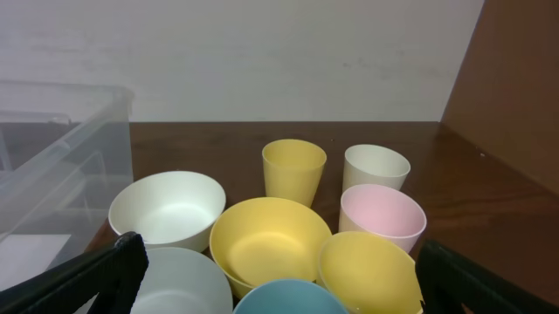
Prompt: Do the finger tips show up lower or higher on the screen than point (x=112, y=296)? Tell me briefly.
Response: The finger tips are higher in the photo.

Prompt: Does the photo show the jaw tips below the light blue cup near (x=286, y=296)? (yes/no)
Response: No.

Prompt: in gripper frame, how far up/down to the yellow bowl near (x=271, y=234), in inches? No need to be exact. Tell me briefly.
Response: Move 6 in down.

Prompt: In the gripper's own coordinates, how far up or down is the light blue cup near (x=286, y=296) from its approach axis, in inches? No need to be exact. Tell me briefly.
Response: Shift 4 in down.

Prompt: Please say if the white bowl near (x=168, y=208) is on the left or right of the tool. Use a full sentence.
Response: To line up with the white bowl near (x=168, y=208), the gripper must shift left.

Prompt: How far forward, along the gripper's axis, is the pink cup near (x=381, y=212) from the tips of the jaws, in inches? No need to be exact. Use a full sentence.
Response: To be level with the pink cup near (x=381, y=212), the gripper must still advance 7 in.

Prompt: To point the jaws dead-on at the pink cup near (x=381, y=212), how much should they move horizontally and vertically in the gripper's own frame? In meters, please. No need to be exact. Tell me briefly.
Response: Shift 0.11 m right and 0.11 m down.

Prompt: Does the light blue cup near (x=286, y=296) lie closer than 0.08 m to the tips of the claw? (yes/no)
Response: no

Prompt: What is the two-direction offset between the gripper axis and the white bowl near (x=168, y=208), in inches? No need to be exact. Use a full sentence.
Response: It's 5 in left and 5 in down in the gripper's frame.

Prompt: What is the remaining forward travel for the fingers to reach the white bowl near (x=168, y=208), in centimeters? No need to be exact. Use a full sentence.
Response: The approach depth from the fingertips to the white bowl near (x=168, y=208) is about 22 cm.

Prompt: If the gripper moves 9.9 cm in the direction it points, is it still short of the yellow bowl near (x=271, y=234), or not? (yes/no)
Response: yes

